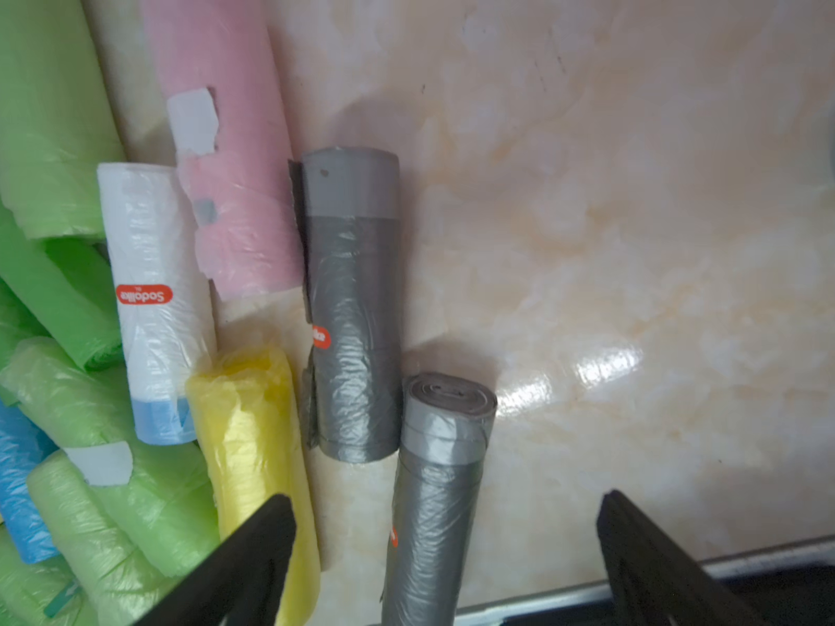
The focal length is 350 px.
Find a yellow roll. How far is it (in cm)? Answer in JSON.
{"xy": [243, 411], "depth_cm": 18.5}
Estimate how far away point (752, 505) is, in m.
0.191
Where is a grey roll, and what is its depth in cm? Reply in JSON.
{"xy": [449, 413], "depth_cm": 17.1}
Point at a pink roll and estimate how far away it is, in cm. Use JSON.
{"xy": [209, 42], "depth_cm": 14.4}
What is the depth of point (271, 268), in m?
0.166
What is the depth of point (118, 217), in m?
0.177
